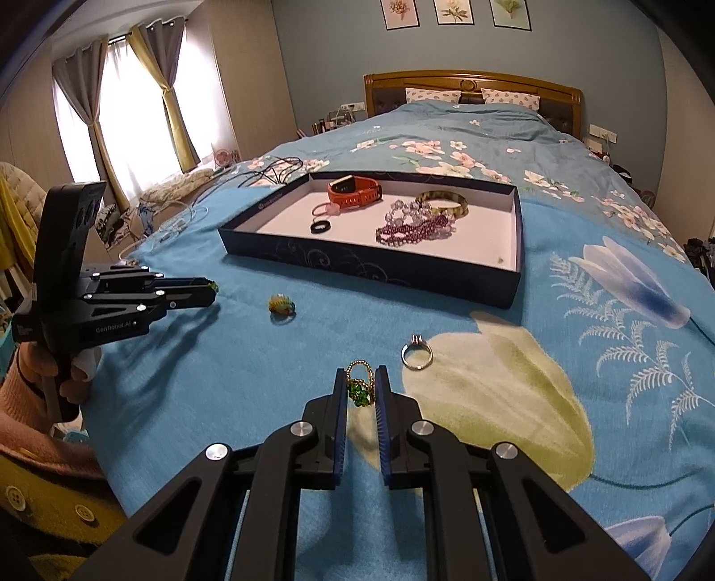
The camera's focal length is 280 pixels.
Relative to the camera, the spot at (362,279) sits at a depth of 0.7 ft.
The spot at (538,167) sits 2.3 ft from the camera.
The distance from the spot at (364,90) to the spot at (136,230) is 7.3 ft.
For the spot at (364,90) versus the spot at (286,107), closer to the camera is the spot at (364,90).
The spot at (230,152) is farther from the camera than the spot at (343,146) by 3.7 ft.
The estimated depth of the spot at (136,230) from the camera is 4.8 ft.
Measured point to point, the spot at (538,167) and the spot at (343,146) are 2.4 ft apart.
